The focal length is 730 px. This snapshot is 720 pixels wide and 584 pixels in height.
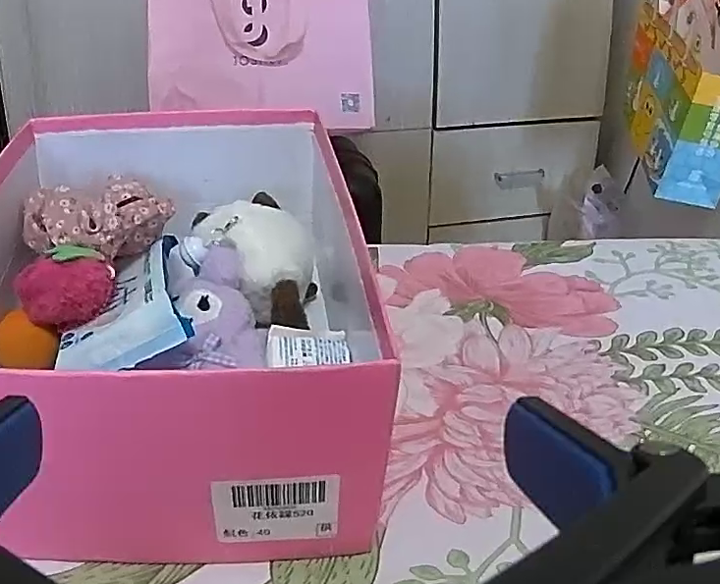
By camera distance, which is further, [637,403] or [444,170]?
[444,170]

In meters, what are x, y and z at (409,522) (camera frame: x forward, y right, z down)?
(0.331, 0.025, 0.108)

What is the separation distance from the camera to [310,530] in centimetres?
29.3

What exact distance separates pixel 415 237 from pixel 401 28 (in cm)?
38.5

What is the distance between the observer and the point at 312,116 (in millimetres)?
487

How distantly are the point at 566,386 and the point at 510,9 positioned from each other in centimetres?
91.2

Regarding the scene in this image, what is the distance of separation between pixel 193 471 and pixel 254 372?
0.173 ft

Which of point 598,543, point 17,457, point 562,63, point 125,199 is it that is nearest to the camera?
point 598,543

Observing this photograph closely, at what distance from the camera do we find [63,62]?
1.014 m

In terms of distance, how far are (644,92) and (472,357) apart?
741 millimetres

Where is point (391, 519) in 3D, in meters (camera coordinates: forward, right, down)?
(0.331, 0.016, 0.106)

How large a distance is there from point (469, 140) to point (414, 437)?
95.9 cm

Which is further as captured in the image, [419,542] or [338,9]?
[338,9]

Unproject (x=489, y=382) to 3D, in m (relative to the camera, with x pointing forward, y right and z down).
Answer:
(0.422, 0.076, 0.053)

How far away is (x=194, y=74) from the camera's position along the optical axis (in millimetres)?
958

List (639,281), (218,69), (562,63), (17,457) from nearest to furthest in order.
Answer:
1. (17,457)
2. (639,281)
3. (218,69)
4. (562,63)

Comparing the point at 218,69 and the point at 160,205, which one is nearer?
the point at 160,205

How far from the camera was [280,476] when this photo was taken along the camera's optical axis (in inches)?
10.71

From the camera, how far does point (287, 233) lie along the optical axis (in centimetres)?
44.0

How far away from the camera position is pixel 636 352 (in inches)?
17.68

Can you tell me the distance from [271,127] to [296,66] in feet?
1.746

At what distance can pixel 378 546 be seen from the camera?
0.317 m

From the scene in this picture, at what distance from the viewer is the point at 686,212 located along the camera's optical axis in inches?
42.69
